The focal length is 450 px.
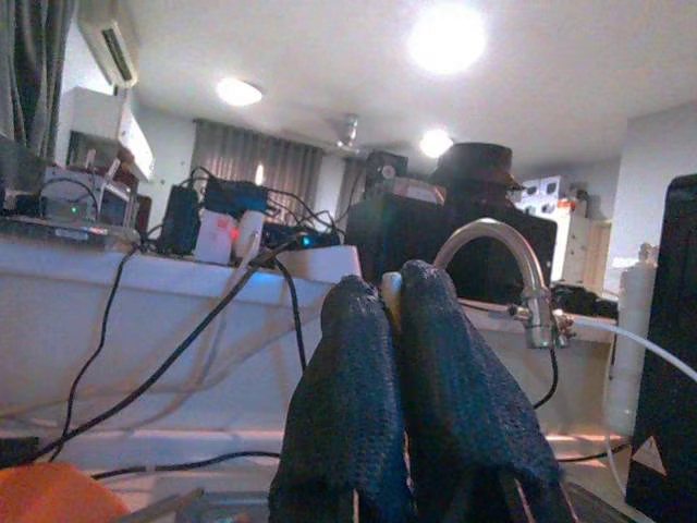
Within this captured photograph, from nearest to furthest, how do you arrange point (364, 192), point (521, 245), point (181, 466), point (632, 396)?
point (521, 245)
point (181, 466)
point (632, 396)
point (364, 192)

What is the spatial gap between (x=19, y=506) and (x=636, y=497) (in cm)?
64.6

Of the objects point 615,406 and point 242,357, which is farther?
point 615,406

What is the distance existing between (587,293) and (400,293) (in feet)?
2.518

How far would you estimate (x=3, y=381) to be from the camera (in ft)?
1.374

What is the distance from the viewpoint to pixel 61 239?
395 mm

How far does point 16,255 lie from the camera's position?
16.24 inches

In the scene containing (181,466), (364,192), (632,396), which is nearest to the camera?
(181,466)

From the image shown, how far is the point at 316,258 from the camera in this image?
19.47 inches

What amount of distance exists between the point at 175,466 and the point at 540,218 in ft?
2.102

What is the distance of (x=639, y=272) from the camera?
581 mm

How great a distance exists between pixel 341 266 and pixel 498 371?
1.405 feet

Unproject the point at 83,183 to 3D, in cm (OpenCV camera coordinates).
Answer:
(-47.0, -14.4, 76.6)

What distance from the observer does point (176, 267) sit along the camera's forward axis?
0.459 metres

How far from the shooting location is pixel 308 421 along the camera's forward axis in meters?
0.061

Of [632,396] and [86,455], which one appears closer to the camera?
[86,455]

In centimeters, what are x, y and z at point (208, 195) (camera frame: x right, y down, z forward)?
(-17.1, -8.3, 52.7)

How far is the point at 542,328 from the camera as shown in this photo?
0.377 m

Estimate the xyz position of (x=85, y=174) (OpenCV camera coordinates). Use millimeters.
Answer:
(-478, -163, 786)

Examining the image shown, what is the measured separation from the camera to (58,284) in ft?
1.417

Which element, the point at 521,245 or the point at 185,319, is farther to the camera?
the point at 185,319

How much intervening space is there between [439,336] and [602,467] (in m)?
0.726

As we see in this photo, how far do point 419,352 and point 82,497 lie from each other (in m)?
0.377
